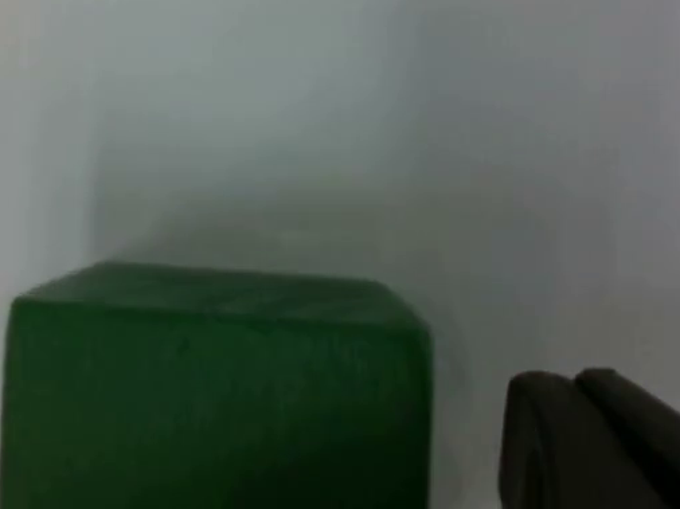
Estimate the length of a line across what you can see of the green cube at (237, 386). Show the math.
Actual span ≈ 5.1 cm
Opposite edges: (4, 386), (432, 386)
Span in pixels = 432 - 4 = 428 px
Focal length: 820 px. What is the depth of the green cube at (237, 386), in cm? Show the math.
Distance = focal length × actual span / span in pixels = 820 × 5.1 / 428 = 9.8 cm
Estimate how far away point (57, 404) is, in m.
0.099
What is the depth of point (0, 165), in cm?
15.1
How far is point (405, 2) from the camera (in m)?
0.147
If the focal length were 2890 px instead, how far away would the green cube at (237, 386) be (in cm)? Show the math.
Distance = focal length × actual span / span in pixels = 2890 × 5.1 / 428 = 34.4 cm
